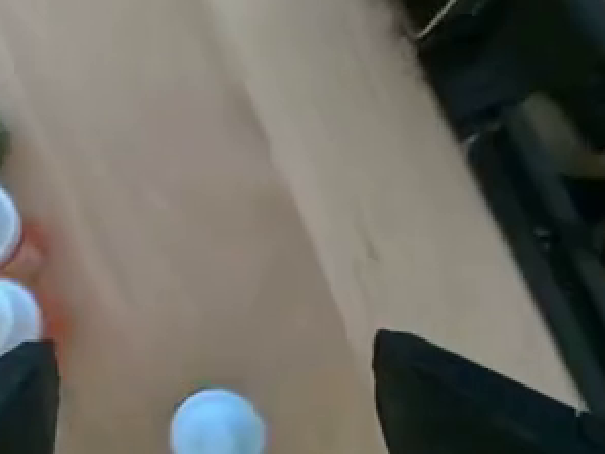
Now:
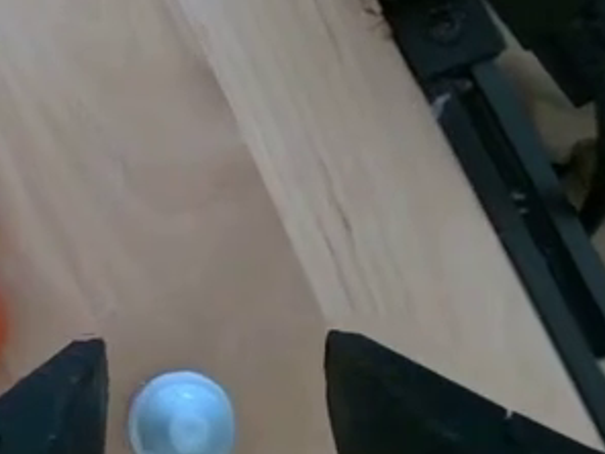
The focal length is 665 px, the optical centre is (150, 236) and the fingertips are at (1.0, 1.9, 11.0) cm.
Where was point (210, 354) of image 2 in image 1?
[247, 371]
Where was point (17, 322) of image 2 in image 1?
[74, 335]
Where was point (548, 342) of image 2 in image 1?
[563, 370]
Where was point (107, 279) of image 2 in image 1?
[154, 298]
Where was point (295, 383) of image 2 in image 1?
[327, 395]
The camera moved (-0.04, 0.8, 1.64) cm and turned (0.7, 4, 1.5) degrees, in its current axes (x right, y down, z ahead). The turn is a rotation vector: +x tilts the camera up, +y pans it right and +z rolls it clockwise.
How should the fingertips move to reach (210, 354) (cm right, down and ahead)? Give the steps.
Same point in image 1: (247, 371)
Lens distortion: small
Corrected for the turn = (247, 371) rotated by (-0.7, -4, -1.5) degrees = (204, 376)
Shift in y = 376 - 354 = 22 px
Pixels from centre = 376 - 236 = 140 px
Depth = (focal length * move down - pixels from centre * move ahead) / shift = (665 * 0.8 - 140 * 1.64) / 22 = (532 - 229.6) / 22 = 302.4 / 22 = 13.7 cm
Right of the camera = (x - centre x) * depth / focal length = (210 - 150) * 13.7 / 665 = 1.2 cm
Down from the camera = (y - centre y) * depth / focal length = (354 - 236) * 13.7 / 665 = 2.4 cm
Offset = (right, down, depth) - fingertips = (1.2, 2.4, 13.7) - (1.0, 1.9, 11.0) = (0.2, 0.5, 2.7) cm
Would the fingertips close on that exact spot? no
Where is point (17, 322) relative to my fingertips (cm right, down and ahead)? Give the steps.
Same point in image 1: (74, 335)
Lens distortion: small
Corrected for the turn = (74, 335) rotated by (-0.7, -4, -1.5) degrees = (29, 347)
Shift in y = 347 - 322 = 25 px
Pixels from centre = 347 - 236 = 111 px
Depth = (focal length * move down - pixels from centre * move ahead) / shift = (665 * 0.8 - 111 * 1.64) / 25 = (532 - 182.04) / 25 = 349.96 / 25 = 14.0 cm
Right of the camera = (x - centre x) * depth / focal length = (17 - 150) * 14.0 / 665 = -2.8 cm
Down from the camera = (y - centre y) * depth / focal length = (322 - 236) * 14.0 / 665 = 1.8 cm
Offset = (right, down, depth) - fingertips = (-2.8, 1.8, 14.0) - (1.0, 1.9, 11.0) = (-3.8, -0.1, 3.0) cm
Would the fingertips close on that exact spot? no
